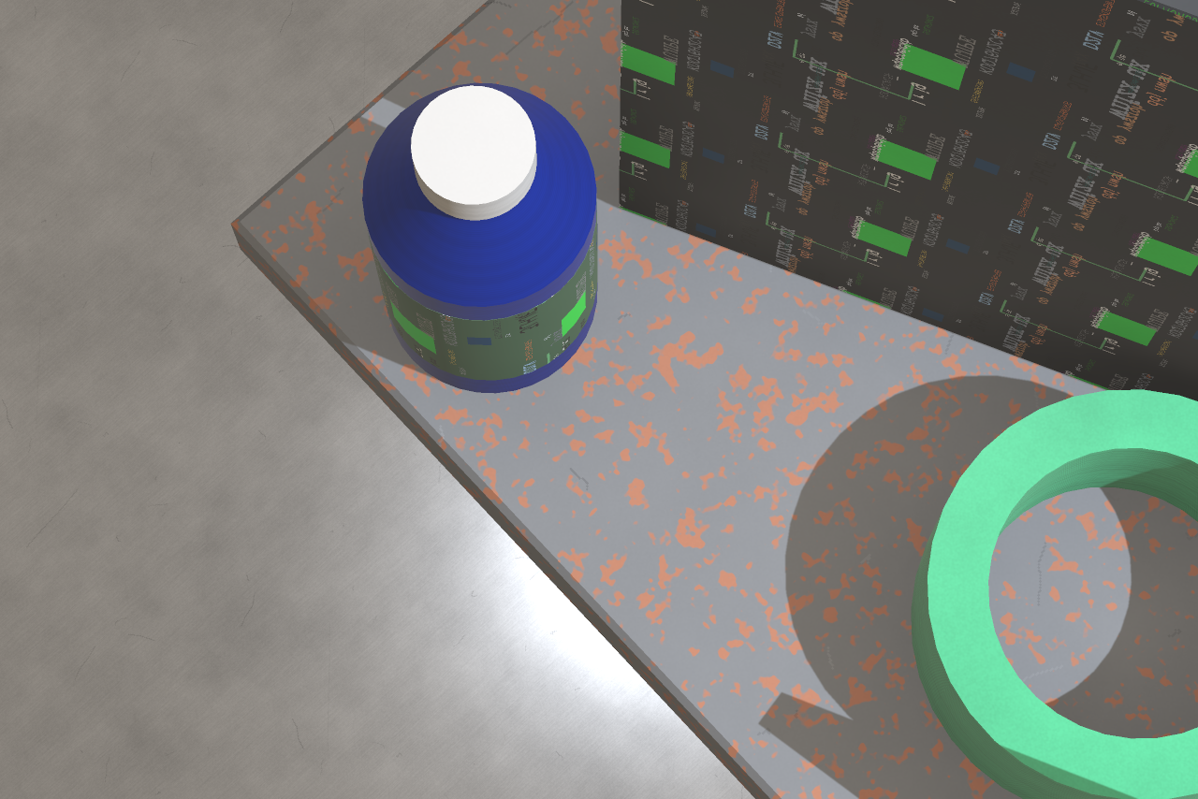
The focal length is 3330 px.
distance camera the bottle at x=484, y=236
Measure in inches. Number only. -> 32.1
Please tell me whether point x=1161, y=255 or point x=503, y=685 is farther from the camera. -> point x=503, y=685
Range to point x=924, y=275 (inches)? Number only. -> 34.7
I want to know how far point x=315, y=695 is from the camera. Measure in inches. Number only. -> 61.5
